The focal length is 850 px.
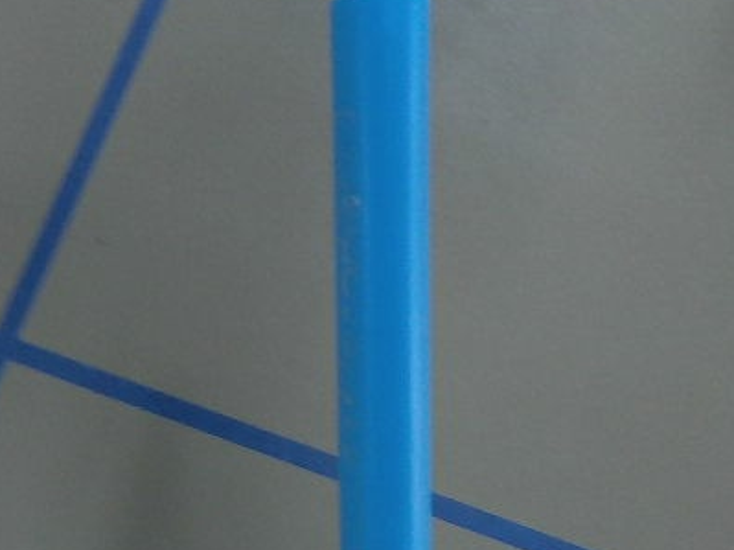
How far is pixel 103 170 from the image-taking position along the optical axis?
1.187ft

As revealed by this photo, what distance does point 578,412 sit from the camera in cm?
37.8

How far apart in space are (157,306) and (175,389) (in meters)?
0.037

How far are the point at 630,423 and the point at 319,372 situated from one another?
138 mm

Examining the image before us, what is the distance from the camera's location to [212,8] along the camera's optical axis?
1.201 feet

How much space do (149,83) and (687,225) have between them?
0.243m

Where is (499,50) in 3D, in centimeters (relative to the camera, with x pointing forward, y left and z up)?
(37.6, -5.8, 9.9)

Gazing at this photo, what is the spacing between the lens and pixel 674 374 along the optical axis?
381mm

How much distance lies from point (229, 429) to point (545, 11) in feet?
0.752

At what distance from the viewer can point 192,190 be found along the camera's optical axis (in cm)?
36.5

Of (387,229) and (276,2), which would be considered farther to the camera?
(276,2)

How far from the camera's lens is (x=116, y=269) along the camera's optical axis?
1.188ft

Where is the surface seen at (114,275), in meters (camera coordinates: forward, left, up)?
(0.362, 0.109, 0.000)

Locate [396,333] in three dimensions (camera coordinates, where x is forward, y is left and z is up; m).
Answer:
(0.136, -0.005, -0.009)

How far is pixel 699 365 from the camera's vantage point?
38.2 cm

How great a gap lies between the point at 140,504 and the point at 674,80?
0.298 metres

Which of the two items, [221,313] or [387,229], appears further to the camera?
[221,313]

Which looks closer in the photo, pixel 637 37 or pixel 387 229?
pixel 387 229

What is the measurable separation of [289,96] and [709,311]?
0.677 ft

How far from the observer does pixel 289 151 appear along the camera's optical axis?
36.8 centimetres

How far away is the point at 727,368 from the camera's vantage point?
15.08 inches
